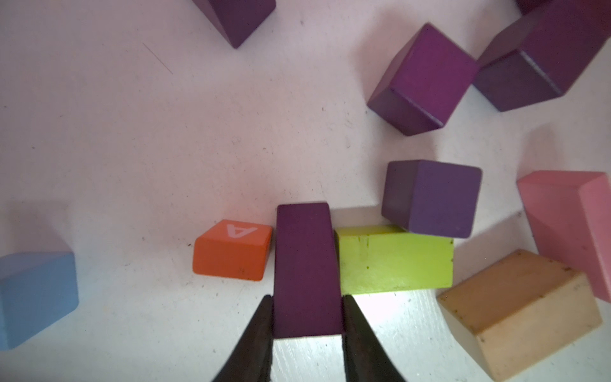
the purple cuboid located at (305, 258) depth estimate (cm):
9.9
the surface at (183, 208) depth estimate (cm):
11.7
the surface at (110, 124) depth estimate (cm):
11.1
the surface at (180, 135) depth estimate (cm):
11.3
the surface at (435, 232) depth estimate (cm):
9.6
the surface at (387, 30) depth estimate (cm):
11.4
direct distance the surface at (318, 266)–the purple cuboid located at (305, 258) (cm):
0.7
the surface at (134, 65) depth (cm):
10.9
